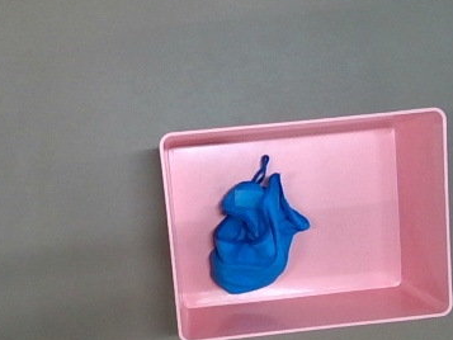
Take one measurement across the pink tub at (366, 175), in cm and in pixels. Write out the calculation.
Actual size ≈ 33.2 cm
Opposite edges: (170, 239), (446, 211)
Size in the image = √((446 - 170)² + (239 - 211)²) = 277 px
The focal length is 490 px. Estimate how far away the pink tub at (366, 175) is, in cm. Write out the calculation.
Depth = focal length × actual size / size in the image = 490 × 33.2 / 277 = 58.7 cm
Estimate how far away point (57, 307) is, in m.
0.654
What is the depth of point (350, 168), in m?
0.639
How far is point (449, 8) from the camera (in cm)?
61.5
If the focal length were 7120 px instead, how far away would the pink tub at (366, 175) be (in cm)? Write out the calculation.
Depth = focal length × actual size / size in the image = 7120 × 33.2 / 277 = 853.4 cm
